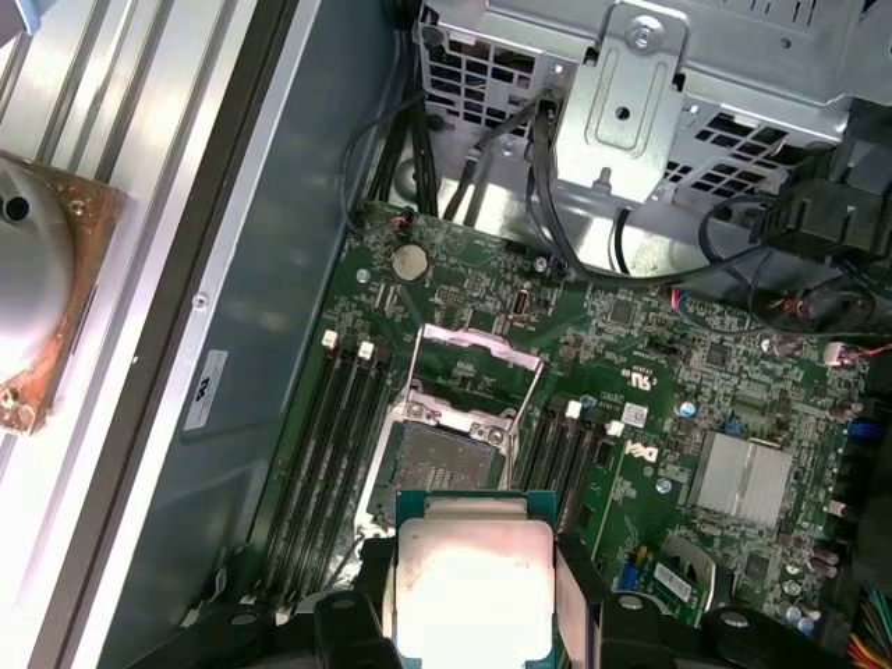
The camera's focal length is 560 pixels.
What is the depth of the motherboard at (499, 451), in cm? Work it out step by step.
Physical size ≈ 30.1 cm
Edges: (295, 393), (821, 542)
Apparent size = √((821 − 295)² + (542 − 393)²) = 547 px
Distance = focal length × physical size ÷ apparent size = 560 × 30.1 ÷ 547 = 30.8 cm
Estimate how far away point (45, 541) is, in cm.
32.3
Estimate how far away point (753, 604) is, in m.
0.300
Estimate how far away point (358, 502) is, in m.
0.304
